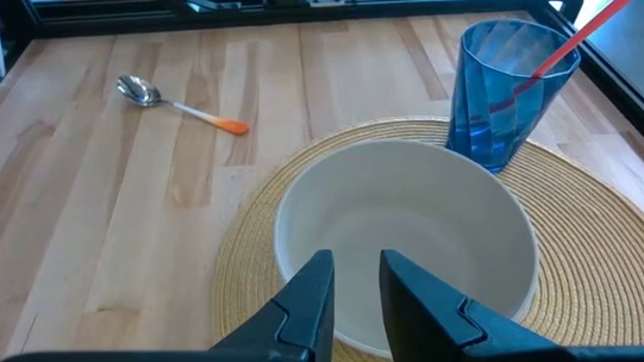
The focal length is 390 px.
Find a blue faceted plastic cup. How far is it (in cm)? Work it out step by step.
Pixel: (502, 99)
Opposite edges: (460, 59), (540, 116)
Apparent size = √((540 − 460)² + (116 − 59)²) = 98 px
True size ≈ 8.0 cm
Distance from the camera = focal length × true size ÷ apparent size = 390 × 8.0 ÷ 98 = 31.8 cm
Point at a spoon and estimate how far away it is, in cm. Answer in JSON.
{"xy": [137, 89], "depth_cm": 43.0}
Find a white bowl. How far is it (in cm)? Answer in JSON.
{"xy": [394, 194], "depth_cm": 32.6}
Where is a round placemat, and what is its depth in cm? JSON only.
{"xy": [619, 295], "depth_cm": 29.0}
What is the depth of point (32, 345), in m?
0.27
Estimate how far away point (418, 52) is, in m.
0.51
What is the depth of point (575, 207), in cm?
34.3
